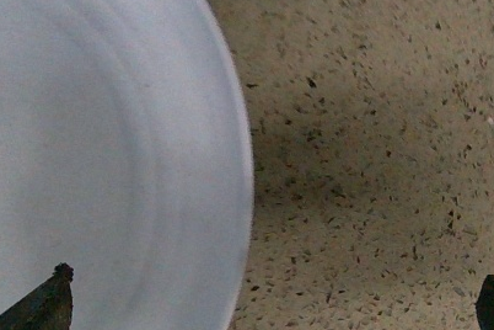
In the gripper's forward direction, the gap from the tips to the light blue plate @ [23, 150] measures 5.1 cm.
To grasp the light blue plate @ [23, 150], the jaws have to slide left.
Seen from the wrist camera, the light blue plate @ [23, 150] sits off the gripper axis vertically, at 0.6 cm up.
